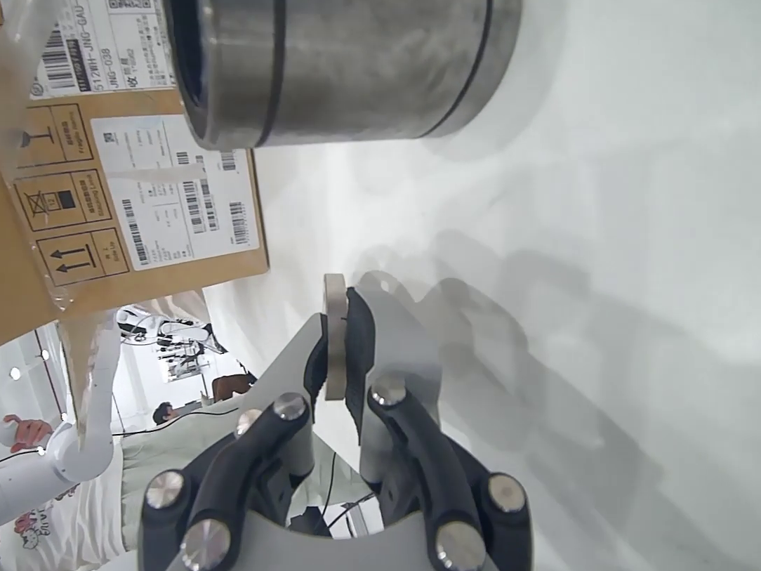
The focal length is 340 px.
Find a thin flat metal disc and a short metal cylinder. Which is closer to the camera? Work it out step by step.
Thin flat metal disc: pixel (333, 310), depth ~ 11.8 cm
Short metal cylinder: pixel (344, 48), depth ~ 6.7 cm
Comparison: 6.7 < 11.8
Closer: short metal cylinder
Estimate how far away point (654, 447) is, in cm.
7.4
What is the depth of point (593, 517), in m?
0.093
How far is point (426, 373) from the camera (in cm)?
9.4
